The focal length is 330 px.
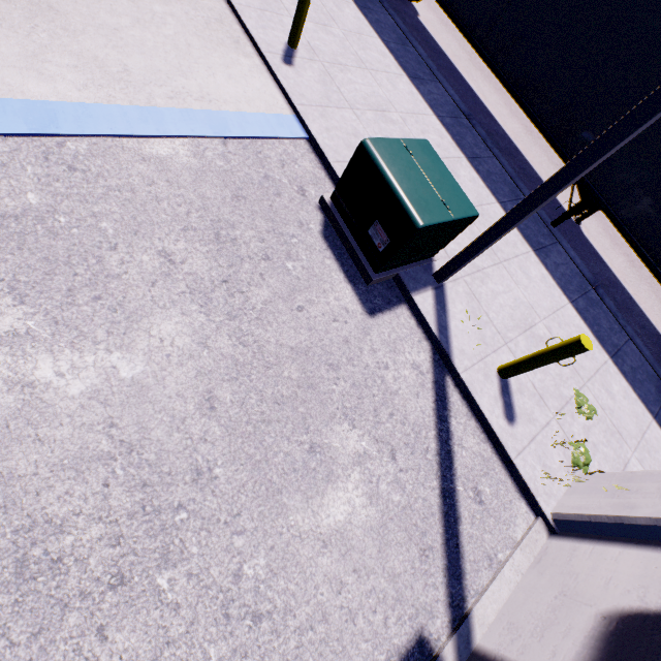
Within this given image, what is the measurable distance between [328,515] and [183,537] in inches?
50.7

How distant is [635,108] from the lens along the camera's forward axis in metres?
2.89

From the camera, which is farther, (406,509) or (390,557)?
(406,509)

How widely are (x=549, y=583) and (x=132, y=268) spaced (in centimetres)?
540

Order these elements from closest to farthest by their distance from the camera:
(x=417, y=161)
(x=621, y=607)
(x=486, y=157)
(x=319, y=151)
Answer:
(x=621, y=607) < (x=417, y=161) < (x=319, y=151) < (x=486, y=157)

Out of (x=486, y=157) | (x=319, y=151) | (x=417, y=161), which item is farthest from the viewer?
(x=486, y=157)

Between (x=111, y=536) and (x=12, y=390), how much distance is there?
1.37 metres

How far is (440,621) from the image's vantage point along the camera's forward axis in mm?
3209

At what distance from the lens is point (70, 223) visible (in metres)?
3.32

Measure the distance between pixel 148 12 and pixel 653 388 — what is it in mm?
10977

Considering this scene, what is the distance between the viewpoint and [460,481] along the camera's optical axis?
395 centimetres

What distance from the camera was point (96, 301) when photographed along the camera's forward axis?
3121 mm

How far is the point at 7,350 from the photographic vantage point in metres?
2.69

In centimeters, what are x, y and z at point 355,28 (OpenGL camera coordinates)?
(59, 699, -765)

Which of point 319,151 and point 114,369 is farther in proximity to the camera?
point 319,151

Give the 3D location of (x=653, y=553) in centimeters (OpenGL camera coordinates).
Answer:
(308, -212, -315)

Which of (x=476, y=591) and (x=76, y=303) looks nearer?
(x=76, y=303)

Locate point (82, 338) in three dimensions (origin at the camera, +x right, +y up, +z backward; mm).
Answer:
(-2214, -69, -2945)

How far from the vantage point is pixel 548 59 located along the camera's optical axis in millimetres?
6594

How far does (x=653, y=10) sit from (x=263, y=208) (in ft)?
23.5

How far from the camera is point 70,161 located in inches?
141

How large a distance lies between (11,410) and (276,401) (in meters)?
2.10

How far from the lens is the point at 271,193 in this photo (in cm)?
461
